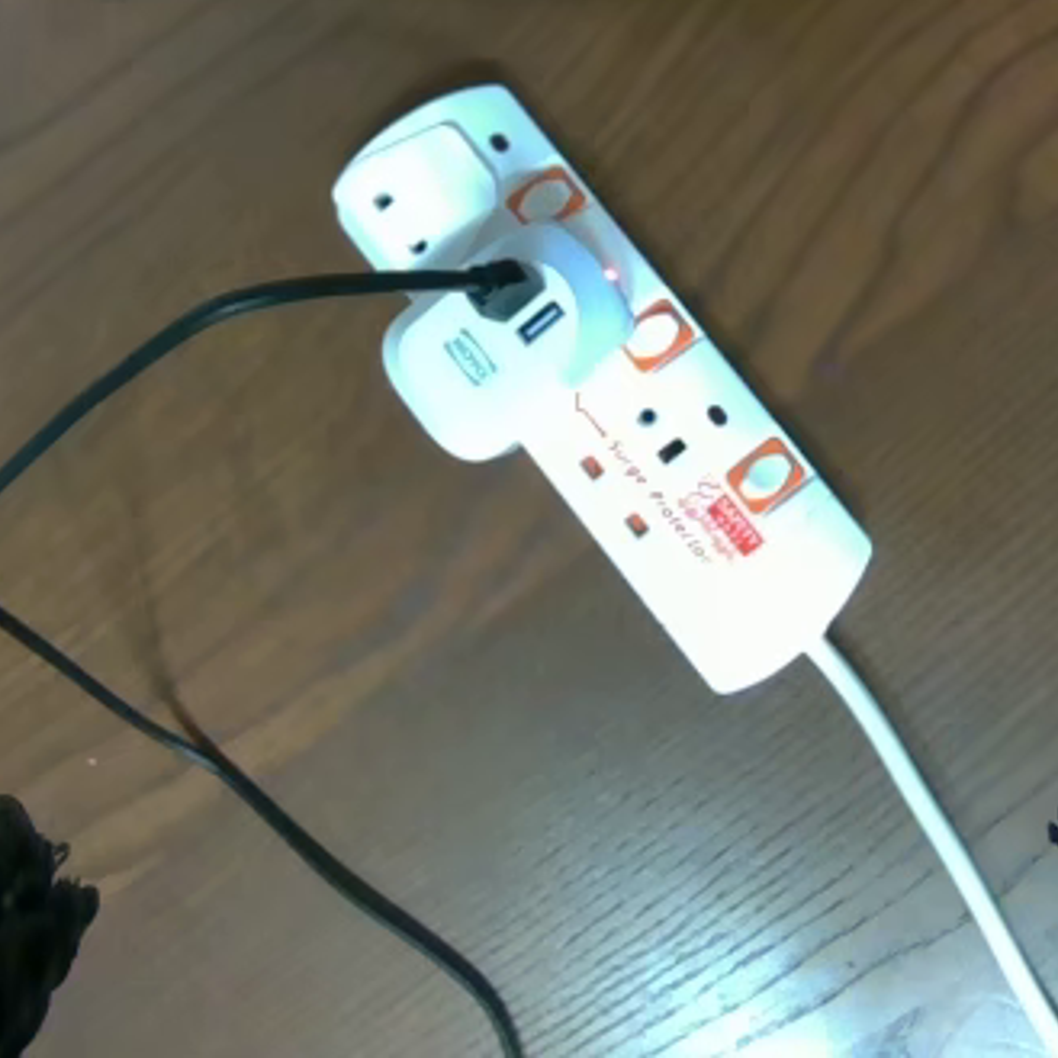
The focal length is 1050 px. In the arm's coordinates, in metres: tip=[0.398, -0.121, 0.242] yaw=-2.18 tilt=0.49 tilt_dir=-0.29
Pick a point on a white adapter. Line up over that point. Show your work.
White adapter: pixel (590, 381)
Going straight down, the gripper lands at: (665, 617)
Error right in the image ≈ -0.022 m
Error up in the image ≈ 0.072 m
Image right, in the arm's axes = (cos(yaw), sin(yaw)) = (cos(-2.18), sin(-2.18)) = (-0.572, -0.820)
Image up, in the arm's axes = (-sin(yaw), cos(yaw)) = (0.820, -0.572)
Move = error right * image right + error up * image up = -0.022 * (-0.572, -0.820) + 0.072 * (0.820, -0.572) = (0.072, -0.023) m
Goal = tip + move = (0.398, -0.121) + (0.072, -0.023) = (0.470, -0.144) m
Length of the move = sqrt(0.072^2 + (-0.023)^2) = 0.076 m
Already lined up (within 0.02 m)? 0.076 >= 0.02, so no
